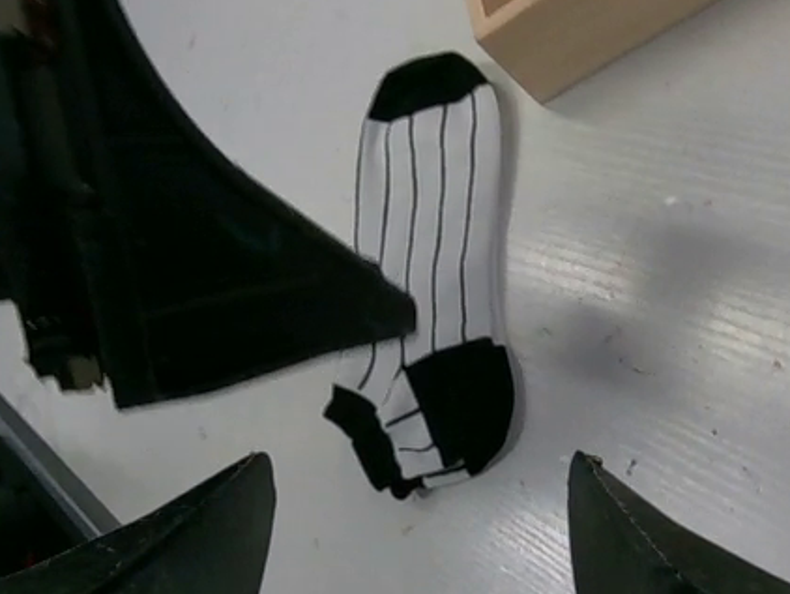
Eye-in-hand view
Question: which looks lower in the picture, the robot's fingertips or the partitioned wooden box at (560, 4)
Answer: The robot's fingertips

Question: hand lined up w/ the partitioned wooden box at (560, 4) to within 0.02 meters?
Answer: No

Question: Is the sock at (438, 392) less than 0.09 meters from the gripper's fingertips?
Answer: No

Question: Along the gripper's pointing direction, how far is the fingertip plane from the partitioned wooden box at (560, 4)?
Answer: 20.5 centimeters

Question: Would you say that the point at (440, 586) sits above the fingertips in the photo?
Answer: No

